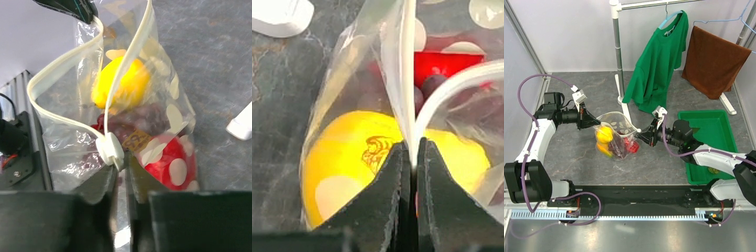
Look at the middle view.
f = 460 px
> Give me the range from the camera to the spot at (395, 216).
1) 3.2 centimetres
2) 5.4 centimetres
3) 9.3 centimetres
3)
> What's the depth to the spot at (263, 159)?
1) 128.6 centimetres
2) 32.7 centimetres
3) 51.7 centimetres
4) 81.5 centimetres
2)
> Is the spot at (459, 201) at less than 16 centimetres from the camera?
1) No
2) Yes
2)
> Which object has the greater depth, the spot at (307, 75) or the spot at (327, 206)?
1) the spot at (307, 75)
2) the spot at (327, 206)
1)
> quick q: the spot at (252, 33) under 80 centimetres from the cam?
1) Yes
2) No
1)
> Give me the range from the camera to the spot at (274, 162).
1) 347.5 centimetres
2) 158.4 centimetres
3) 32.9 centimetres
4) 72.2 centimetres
3)
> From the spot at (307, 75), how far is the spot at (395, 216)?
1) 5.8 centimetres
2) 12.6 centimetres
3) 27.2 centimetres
3)
